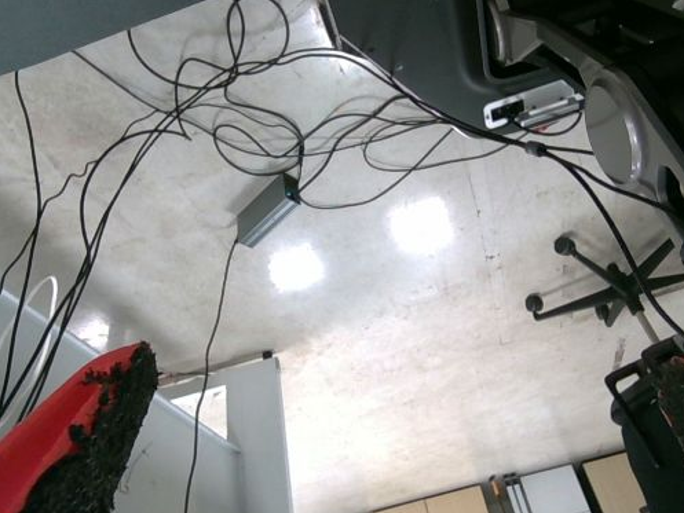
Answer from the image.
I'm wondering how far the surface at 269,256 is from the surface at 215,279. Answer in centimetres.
19.2 cm

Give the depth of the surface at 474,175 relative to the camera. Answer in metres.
1.523 m

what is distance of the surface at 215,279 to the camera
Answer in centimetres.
169.6 cm

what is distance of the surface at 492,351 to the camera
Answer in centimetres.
243.5 cm

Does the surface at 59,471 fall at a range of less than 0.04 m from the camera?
nope

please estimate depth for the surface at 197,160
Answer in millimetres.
1331 mm

